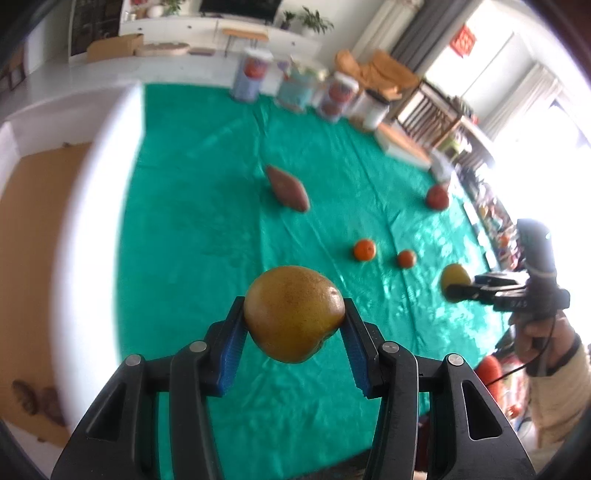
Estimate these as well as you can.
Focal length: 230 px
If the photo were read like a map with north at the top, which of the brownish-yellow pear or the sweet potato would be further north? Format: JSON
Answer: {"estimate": "the sweet potato"}
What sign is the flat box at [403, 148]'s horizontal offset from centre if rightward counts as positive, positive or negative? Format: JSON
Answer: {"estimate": "positive"}
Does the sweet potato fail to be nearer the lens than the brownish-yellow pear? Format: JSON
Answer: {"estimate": "yes"}
